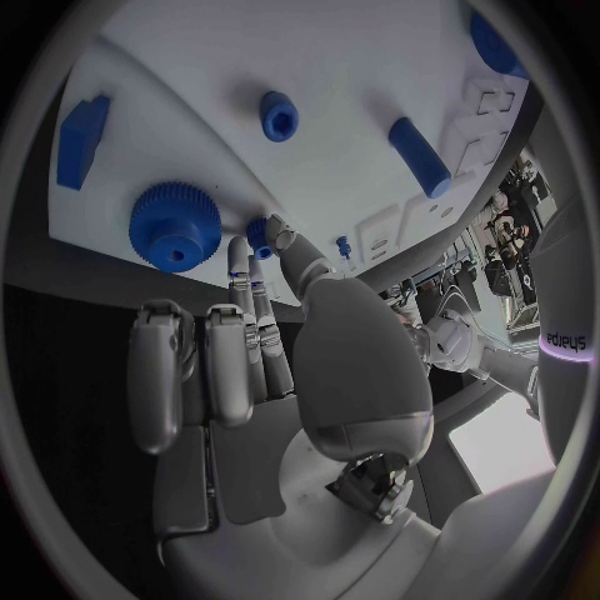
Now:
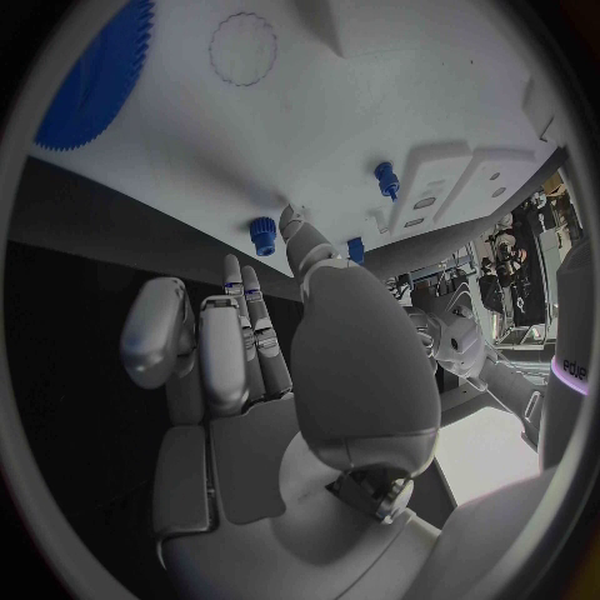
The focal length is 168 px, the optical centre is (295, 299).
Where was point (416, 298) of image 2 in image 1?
[420, 301]
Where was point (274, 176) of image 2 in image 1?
[276, 262]
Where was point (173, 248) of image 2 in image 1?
[214, 301]
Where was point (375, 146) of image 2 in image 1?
[330, 234]
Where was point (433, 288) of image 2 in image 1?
[436, 287]
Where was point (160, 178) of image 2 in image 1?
[216, 273]
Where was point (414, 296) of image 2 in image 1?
[418, 300]
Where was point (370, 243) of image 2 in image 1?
[352, 273]
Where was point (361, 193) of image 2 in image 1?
[331, 253]
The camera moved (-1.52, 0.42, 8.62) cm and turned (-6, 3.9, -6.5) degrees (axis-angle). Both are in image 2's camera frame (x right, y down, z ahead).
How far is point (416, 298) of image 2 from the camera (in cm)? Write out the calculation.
Match in image 1: (420, 301)
Lens distortion: too large to triangulate
Depth by eye: about 126.5 cm
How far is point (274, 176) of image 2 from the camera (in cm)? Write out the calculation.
Match in image 1: (276, 262)
Lens distortion: too large to triangulate
Depth by eye: about 9.0 cm
